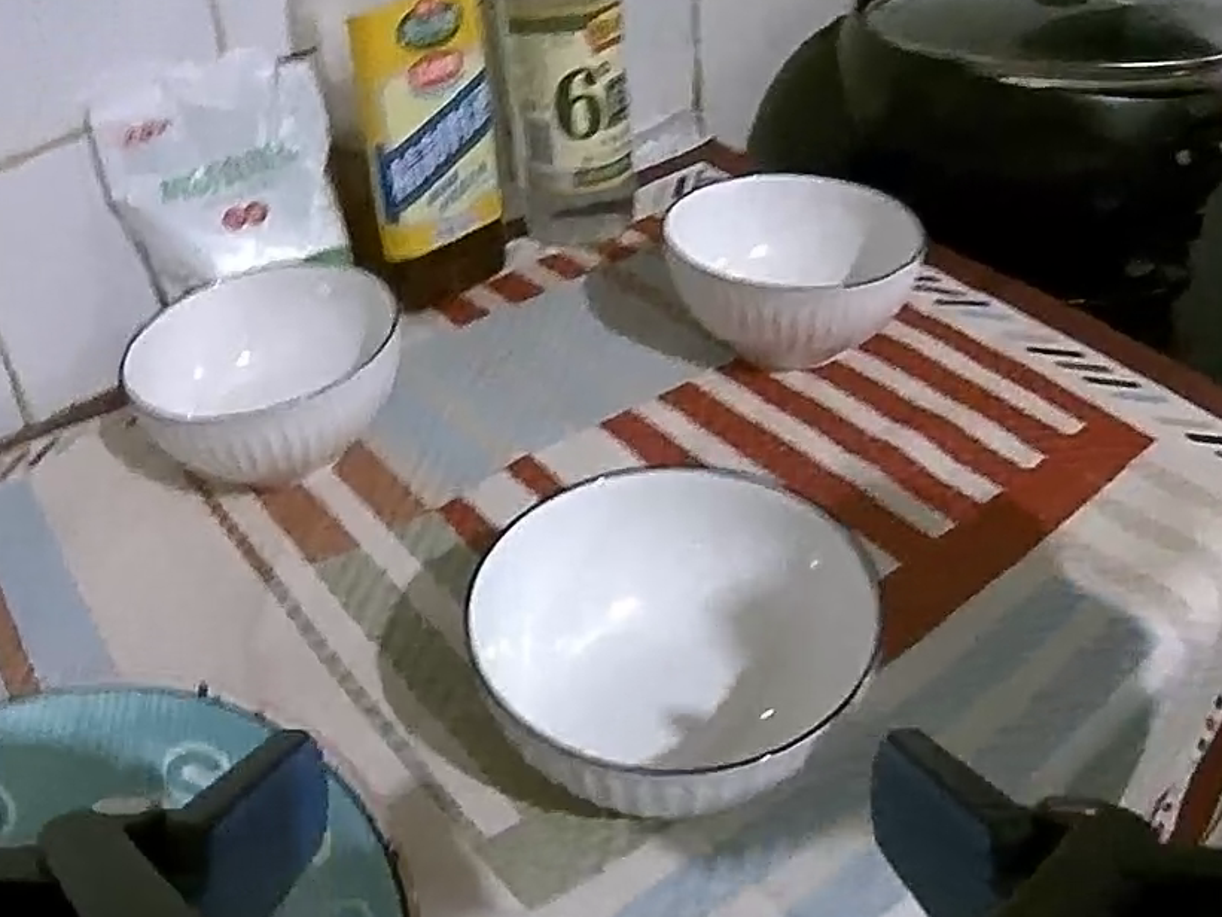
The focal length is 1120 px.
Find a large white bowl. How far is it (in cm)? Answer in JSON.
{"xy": [669, 634], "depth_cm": 36.9}
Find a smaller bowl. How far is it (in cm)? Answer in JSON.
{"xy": [256, 372], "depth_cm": 48.6}
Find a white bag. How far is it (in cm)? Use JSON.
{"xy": [215, 151], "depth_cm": 50.1}
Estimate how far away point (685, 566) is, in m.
0.367
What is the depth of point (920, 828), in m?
0.119
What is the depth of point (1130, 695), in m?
0.349
